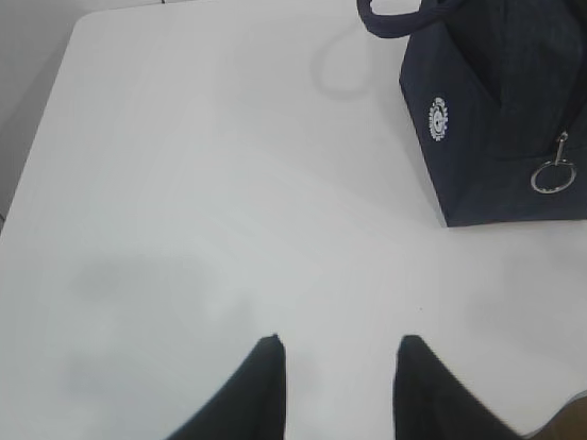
Input: Within 2 inches, is the end effector aimed at the white logo near (439, 110)? Format: JSON
Output: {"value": false}
Input: What lateral offset separates the bag near (517, 85) from the gripper's fingertips in inches? Format: JSON Positive means right.
Output: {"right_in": 4.6}
Input: In this camera frame, is the bag near (517, 85) above or below where the gripper is pointing, i.e. should it move up or down? Format: JSON
Output: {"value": "up"}
Input: Along the gripper's pointing direction, how far is the fingertip plane from the white logo near (439, 110) in inches? Format: JSON
Output: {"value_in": 13.9}
Input: How far in front of the end effector tip, along its axis, is the bag near (517, 85) in inches? Format: JSON
Output: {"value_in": 10.1}
